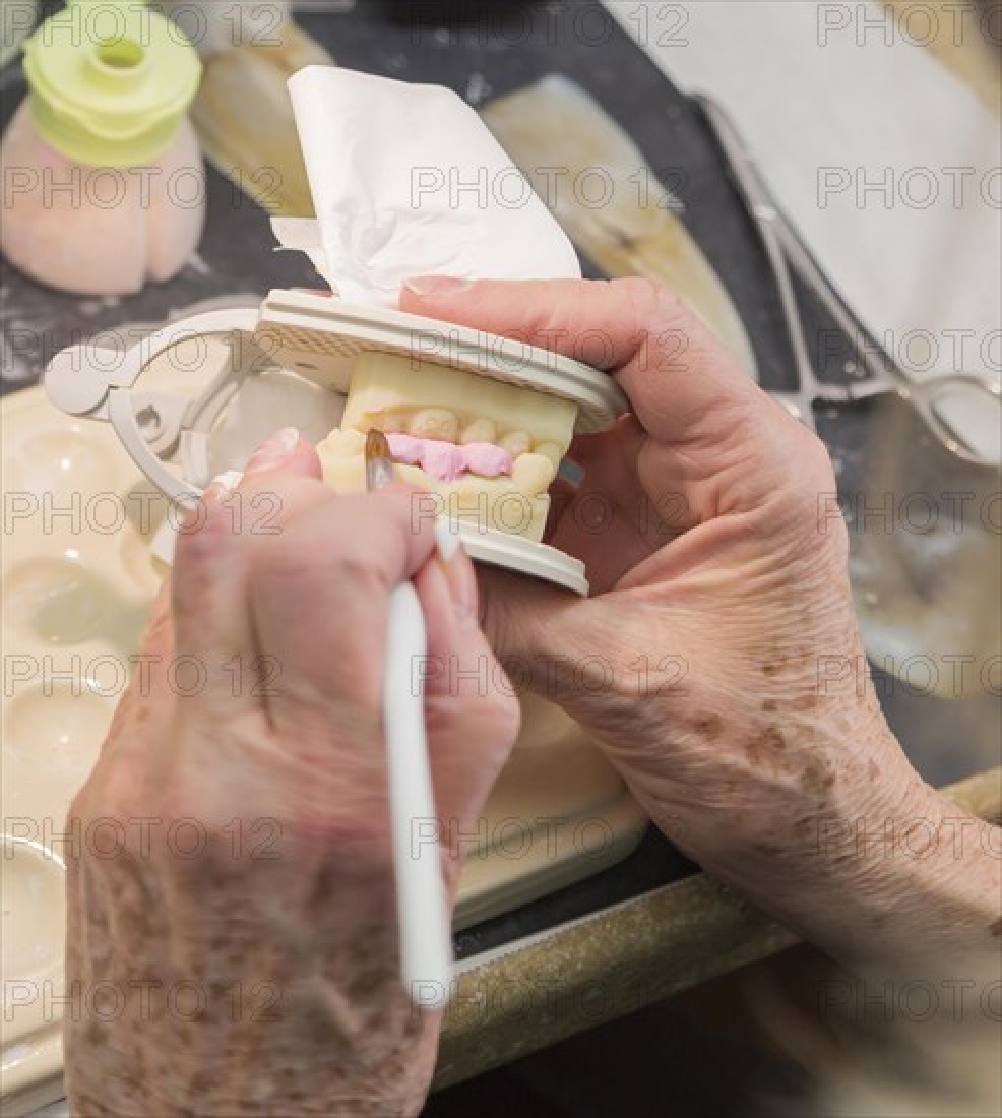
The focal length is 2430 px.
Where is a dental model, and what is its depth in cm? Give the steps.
Location: (456, 440)
Opposite edges: (346, 407), (555, 470)
Size in pixels = √((555 - 346)² + (470 - 407)²) = 218 px
Actual size ≈ 5.1 cm
Depth = focal length × actual size / size in pixels = 2430 × 5.1 / 218 = 56.8 cm
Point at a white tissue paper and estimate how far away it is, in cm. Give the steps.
Location: (411, 192)
Opposite edges: (297, 127), (578, 277)
Size in pixels = √((578 - 297)² + (277 - 127)²) = 319 px
Actual size ≈ 7.9 cm
Depth = focal length × actual size / size in pixels = 2430 × 7.9 / 319 = 60.2 cm
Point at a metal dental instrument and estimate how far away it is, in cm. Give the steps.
Location: (411, 781)
Opposite edges: (379, 431), (427, 1005)
Size in pixels = √((427 - 379)² + (1005 - 431)²) = 576 px
Actual size ≈ 10.7 cm
Depth = focal length × actual size / size in pixels = 2430 × 10.7 / 576 = 45.1 cm
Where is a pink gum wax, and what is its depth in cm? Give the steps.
Location: (450, 458)
Opposite edges: (391, 450), (513, 464)
Size in pixels = √((513 - 391)² + (464 - 450)²) = 123 px
Actual size ≈ 2.8 cm
Depth = focal length × actual size / size in pixels = 2430 × 2.8 / 123 = 55.3 cm
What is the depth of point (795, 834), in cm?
62.7
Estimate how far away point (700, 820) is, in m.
0.629
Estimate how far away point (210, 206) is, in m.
0.790
